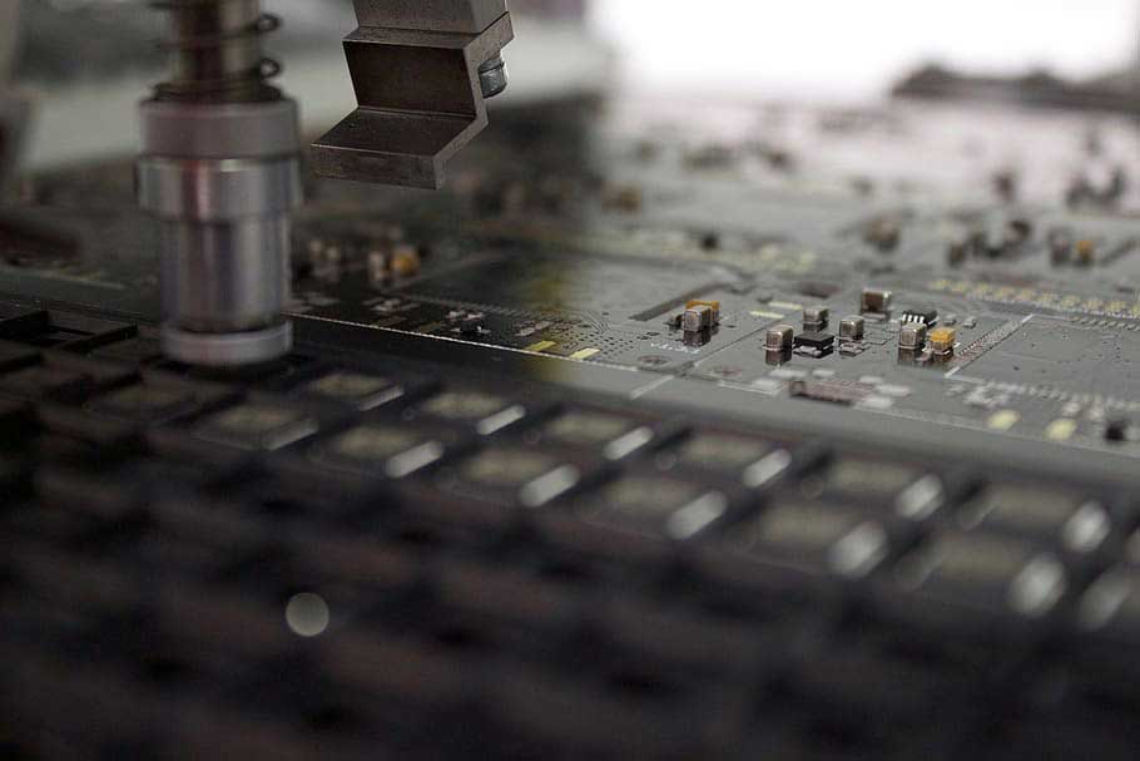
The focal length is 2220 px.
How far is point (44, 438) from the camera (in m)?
0.213
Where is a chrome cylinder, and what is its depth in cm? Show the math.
Position in the image: (223, 226)
Opposite edges: (218, 108), (228, 364)
Size in the image = sqrt((228 - 218)^2 + (364 - 108)^2) = 256 px
Real size: about 2.5 cm
Depth = focal length * real size / size in the image = 2220 * 2.5 / 256 = 21.7 cm
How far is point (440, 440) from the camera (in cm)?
21.1
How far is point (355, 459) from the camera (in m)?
0.205
